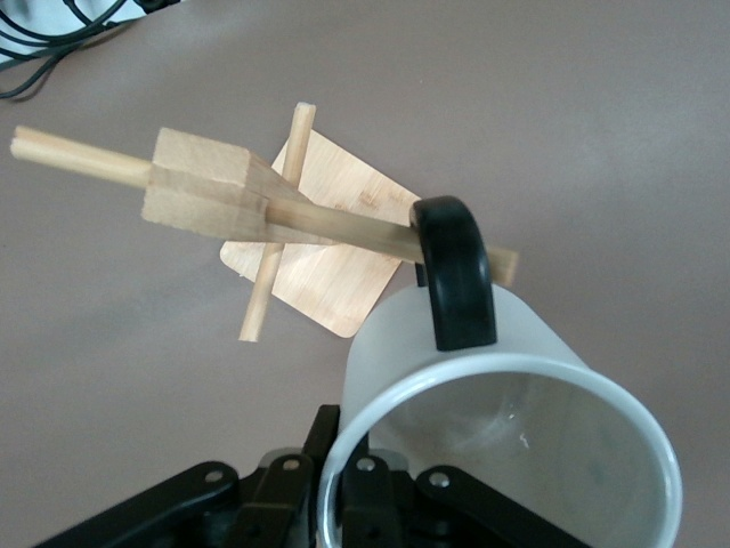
Operator: distance from camera to the point at x=426, y=217?
Robot: 118 millimetres
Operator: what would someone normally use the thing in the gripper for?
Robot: it's a mug, normally used for drinking things like coffee or tea.
Operator: Range to the point at x=383, y=111?
Robot: 449 millimetres
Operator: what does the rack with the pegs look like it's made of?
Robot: it looks like it's made of light-coloured wood.
Operator: If I'm looking through this camera, how far away is the cup @ x=502, y=446?
Robot: 189 millimetres
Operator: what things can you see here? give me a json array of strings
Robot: ["white mug with a black handle", "wooden stand with pegs", "black gripper", "black cables", "grey-brown tabletop"]
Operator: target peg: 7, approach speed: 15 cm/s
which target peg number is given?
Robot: peg 7
